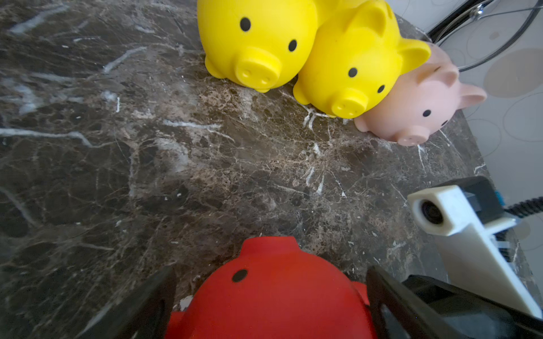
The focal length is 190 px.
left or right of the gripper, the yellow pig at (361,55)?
Right.
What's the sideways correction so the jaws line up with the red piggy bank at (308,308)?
Right 15 mm.
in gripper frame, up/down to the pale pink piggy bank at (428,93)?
Up 65 mm.
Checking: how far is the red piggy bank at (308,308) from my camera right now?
74 mm.
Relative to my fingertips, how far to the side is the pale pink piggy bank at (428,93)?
Right 166 mm.
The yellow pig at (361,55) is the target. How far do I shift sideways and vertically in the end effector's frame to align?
Right 78 mm, up 96 mm.
